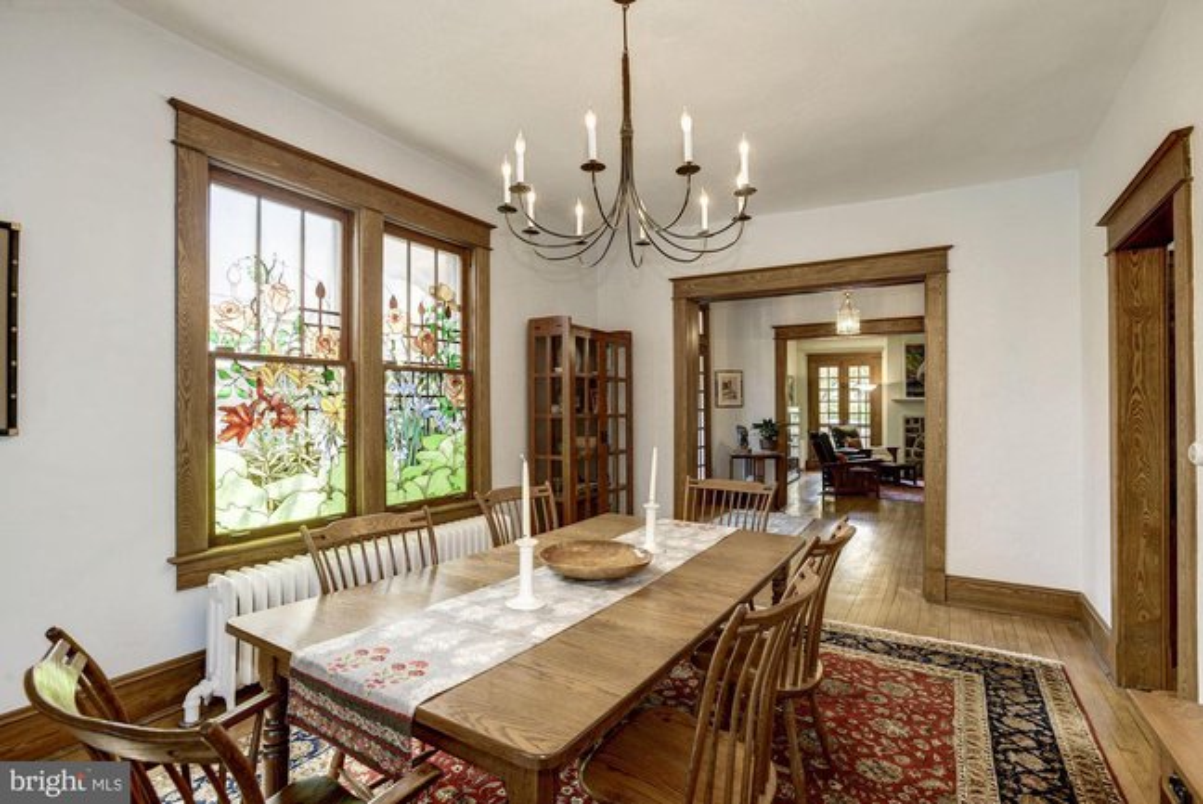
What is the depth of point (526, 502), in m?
1.841
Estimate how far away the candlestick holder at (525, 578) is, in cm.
174.7
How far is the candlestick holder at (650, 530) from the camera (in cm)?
249.8
